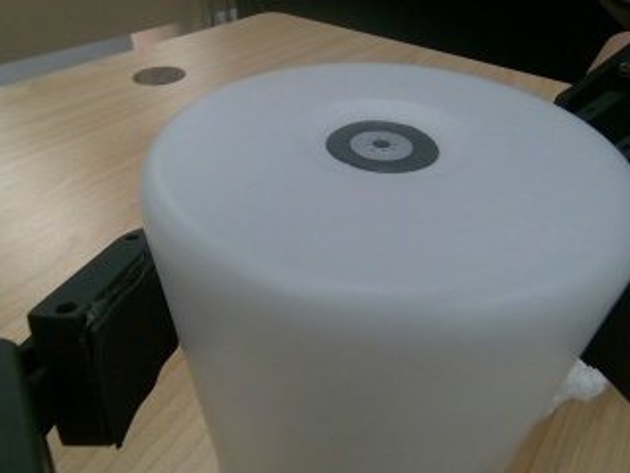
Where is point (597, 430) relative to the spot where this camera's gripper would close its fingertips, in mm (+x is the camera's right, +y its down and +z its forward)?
(95, 71, 46)

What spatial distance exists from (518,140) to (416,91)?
0.072 ft

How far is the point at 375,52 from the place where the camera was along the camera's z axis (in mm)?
470

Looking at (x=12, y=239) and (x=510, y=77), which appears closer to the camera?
(x=12, y=239)

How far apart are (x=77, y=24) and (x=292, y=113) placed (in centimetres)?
166.6

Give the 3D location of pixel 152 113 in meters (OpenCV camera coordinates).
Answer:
(-0.132, -0.100, 0.350)

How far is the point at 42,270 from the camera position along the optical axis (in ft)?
0.707

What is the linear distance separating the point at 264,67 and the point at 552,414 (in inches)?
15.13

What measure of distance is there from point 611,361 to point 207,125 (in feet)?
0.260

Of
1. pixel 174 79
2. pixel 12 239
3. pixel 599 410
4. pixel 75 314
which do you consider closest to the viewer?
pixel 75 314

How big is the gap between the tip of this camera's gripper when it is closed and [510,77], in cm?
39.6

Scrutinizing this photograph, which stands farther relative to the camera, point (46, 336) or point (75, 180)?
point (75, 180)

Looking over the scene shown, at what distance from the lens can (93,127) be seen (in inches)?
13.02

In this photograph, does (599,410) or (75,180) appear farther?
(75,180)

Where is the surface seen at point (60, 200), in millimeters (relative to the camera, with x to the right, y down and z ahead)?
(-154, -22, 260)

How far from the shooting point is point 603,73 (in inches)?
6.11

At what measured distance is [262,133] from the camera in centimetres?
6.8

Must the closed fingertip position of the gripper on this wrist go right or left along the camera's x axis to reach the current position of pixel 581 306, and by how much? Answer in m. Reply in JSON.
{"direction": "right", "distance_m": 0.018}

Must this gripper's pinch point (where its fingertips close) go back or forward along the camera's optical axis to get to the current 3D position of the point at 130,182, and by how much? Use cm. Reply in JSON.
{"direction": "forward", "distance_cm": 16.4}

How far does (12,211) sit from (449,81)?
10.39 inches

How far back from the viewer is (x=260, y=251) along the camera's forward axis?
4.8 cm

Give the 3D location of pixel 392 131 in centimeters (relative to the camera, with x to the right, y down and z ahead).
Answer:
(1.3, -1.7, 6.9)

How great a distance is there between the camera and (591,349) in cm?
7.7

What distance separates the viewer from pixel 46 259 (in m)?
0.222

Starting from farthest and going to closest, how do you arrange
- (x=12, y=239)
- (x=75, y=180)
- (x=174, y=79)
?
(x=174, y=79) → (x=75, y=180) → (x=12, y=239)

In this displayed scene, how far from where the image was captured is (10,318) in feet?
0.634

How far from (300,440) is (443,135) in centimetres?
5.1
